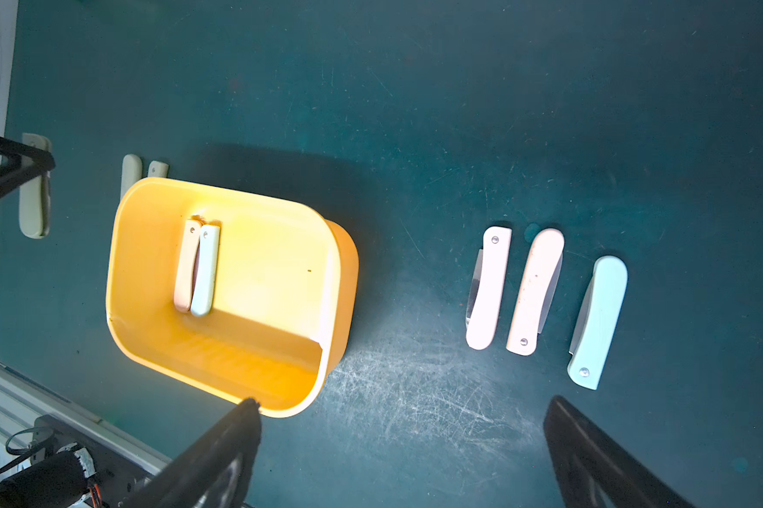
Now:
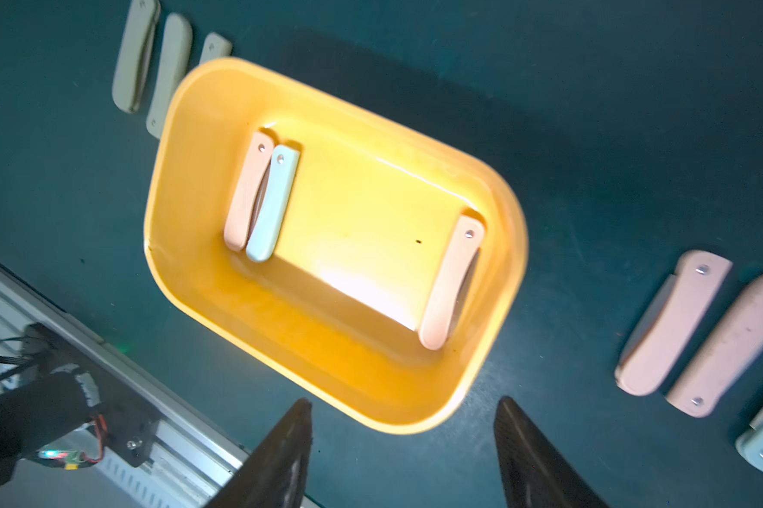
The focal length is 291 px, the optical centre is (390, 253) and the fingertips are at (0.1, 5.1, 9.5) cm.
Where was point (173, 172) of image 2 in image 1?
[124, 261]
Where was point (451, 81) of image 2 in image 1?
[310, 153]
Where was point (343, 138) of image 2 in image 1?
[247, 210]
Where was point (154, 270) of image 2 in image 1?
[116, 337]
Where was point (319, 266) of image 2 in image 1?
[245, 308]
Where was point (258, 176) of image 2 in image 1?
[193, 251]
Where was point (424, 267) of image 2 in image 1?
[315, 289]
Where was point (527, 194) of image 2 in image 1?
[374, 216]
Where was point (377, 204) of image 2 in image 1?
[276, 250]
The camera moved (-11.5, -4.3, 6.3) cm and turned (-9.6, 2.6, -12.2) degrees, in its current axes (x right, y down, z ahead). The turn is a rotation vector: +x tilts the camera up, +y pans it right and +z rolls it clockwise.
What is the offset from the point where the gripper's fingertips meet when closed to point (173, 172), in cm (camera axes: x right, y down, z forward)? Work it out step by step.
Same point in image 1: (124, 261)
Lens distortion: small
Corrected for the turn = (124, 261) rotated by (9.6, -2.6, 12.2) degrees = (101, 149)
Shift in x = 101 − 173 = -72 px
Pixels from centre = 101 − 390 = -289 px
Depth = (focal length × move right − pixels from centre × move ahead) ÷ shift = (291 × (-11.5) − (-289) × 6.3) ÷ (-72) = (-3346.5 − (-1820.7)) ÷ (-72) = -1525.8 ÷ (-72) = 21.2 cm
Right of the camera ≈ -15.9 cm
Down from the camera ≈ -5.5 cm
Offset = (right, down, depth) − fingertips = (-15.9, -5.5, 21.2) − (0.1, 5.1, 9.5) = (-16.0, -10.6, 11.7) cm
If I closed now, would that point be between the fingertips? no
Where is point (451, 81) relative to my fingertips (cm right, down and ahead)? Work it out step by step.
Same point in image 1: (310, 153)
Lens distortion: small
Corrected for the turn = (310, 153) rotated by (9.6, -2.6, 12.2) degrees = (319, 75)
Shift in x = 319 − 451 = -132 px
Pixels from centre = 319 − 390 = -71 px
Depth = (focal length × move right − pixels from centre × move ahead) ÷ shift = (291 × (-11.5) − (-71) × 6.3) ÷ (-132) = (-3346.5 − (-447.3)) ÷ (-132) = -2899.2 ÷ (-132) = 22.0 cm
Right of the camera ≈ 4.6 cm
Down from the camera ≈ -12.2 cm
Offset = (right, down, depth) − fingertips = (4.6, -12.2, 22.0) − (0.1, 5.1, 9.5) = (4.5, -17.3, 12.5) cm
If I closed now, would that point be between the fingertips? no
